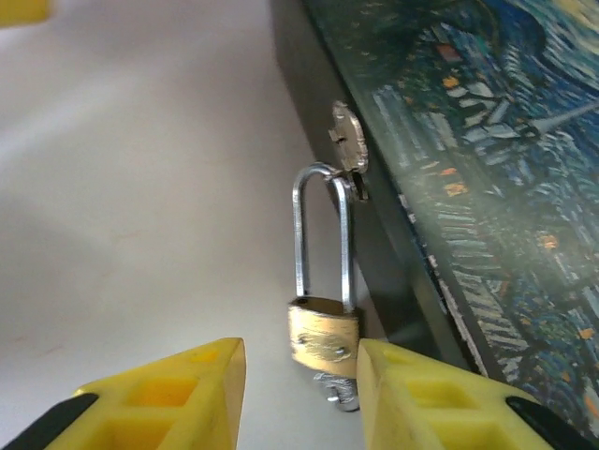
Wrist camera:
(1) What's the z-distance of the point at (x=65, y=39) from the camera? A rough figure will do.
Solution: 23 centimeters
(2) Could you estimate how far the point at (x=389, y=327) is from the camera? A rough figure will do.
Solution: 14 centimeters
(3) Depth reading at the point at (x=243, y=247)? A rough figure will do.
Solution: 17 centimeters
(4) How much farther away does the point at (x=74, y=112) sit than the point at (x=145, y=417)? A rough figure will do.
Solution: 15 centimeters
